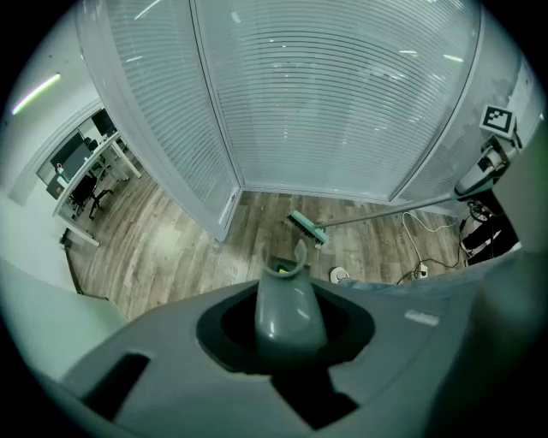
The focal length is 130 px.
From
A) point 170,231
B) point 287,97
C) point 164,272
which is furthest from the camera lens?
point 170,231

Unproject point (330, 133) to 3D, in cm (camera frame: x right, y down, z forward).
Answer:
(27.8, -44.3, 58.9)

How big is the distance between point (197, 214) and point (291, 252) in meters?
0.551

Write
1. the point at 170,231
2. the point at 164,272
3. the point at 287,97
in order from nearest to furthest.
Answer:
1. the point at 287,97
2. the point at 164,272
3. the point at 170,231

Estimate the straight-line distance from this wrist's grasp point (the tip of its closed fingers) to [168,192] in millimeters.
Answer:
513

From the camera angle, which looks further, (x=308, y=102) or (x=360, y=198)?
(x=360, y=198)

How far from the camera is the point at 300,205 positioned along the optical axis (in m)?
0.937

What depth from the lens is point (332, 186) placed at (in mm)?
911

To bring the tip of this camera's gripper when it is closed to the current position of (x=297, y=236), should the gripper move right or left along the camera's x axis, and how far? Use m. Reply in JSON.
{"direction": "right", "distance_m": 0.118}

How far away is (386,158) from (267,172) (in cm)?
79.7

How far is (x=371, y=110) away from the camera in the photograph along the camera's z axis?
429 mm

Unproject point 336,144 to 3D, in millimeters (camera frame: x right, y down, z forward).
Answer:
(331, -410, 631)

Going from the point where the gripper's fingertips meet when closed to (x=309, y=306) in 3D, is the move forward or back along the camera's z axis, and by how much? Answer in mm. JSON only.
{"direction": "back", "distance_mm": 34}

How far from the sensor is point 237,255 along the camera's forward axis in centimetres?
75.6

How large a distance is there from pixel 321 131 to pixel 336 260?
0.733 m

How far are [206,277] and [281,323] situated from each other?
2.659 feet

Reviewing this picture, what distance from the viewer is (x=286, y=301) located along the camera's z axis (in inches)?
3.05

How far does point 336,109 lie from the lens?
475mm

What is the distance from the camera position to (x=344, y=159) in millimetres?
704

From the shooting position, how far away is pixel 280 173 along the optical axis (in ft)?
2.901

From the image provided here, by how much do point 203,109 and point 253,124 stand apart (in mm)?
267

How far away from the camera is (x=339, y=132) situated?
56.9cm

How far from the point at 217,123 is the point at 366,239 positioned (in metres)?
1.157

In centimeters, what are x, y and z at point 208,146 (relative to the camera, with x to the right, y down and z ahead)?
(-36.0, -36.8, 57.8)

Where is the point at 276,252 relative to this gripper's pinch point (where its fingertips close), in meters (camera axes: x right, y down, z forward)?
(-0.017, 0.161, 0.648)

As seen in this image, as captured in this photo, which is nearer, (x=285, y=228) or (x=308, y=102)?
(x=308, y=102)
